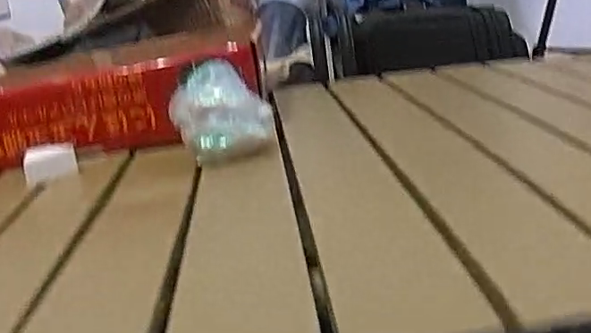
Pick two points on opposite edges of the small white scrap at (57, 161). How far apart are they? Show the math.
Physical span ≈ 4.3 cm
Opposite edges: (23, 170), (77, 157)
Span in the image = √((77 - 23)² + (170 - 157)²) = 56 px
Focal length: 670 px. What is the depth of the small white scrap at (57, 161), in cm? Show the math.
Depth = focal length × physical span / span in the image = 670 × 4.3 / 56 = 51.4 cm
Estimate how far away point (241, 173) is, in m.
0.42
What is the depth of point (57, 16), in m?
1.27
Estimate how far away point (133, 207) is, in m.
0.40
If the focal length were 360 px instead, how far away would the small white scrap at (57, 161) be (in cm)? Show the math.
Depth = focal length × physical span / span in the image = 360 × 4.3 / 56 = 27.6 cm
